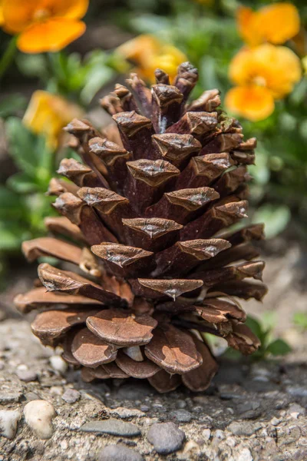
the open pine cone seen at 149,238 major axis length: 107 millimeters
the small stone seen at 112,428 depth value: 251 millimeters
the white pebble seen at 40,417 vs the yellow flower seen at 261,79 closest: The white pebble
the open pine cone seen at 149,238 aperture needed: 73 millimeters
